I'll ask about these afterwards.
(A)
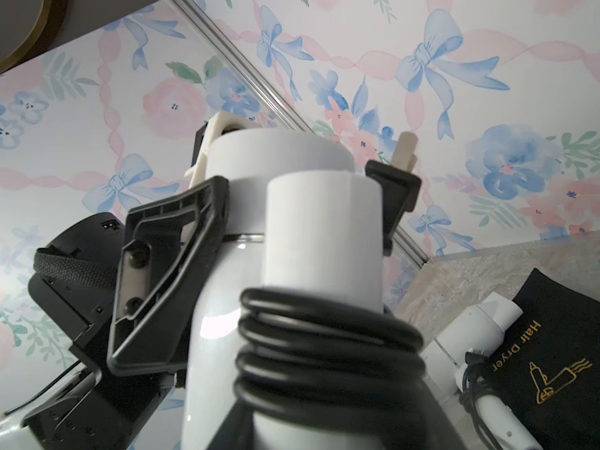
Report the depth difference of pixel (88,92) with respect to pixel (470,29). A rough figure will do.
0.35 meters
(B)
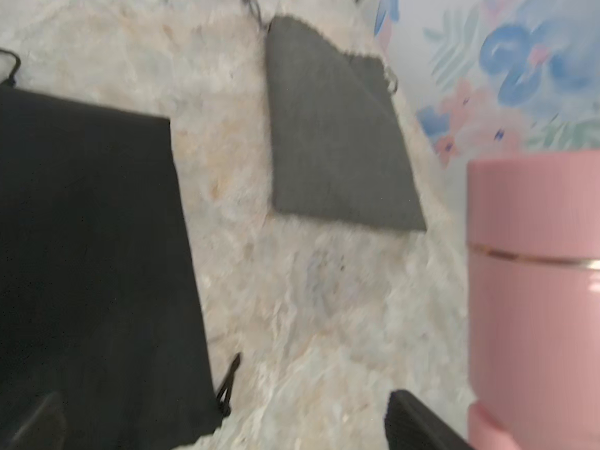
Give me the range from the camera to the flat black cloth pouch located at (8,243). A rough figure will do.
0.19 meters
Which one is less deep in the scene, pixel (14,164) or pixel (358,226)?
pixel (14,164)
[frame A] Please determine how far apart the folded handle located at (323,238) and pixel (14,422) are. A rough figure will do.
0.26 meters
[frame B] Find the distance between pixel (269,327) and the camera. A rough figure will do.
0.30 meters
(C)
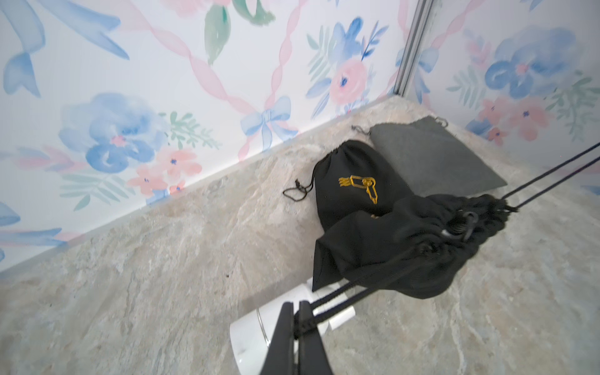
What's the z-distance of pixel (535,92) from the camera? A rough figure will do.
0.48 meters
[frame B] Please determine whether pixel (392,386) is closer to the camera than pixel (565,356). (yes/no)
no
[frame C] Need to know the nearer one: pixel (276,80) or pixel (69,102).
pixel (69,102)
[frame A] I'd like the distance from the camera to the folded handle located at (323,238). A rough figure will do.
0.08 meters
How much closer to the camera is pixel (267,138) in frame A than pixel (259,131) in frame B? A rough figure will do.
0.25 meters
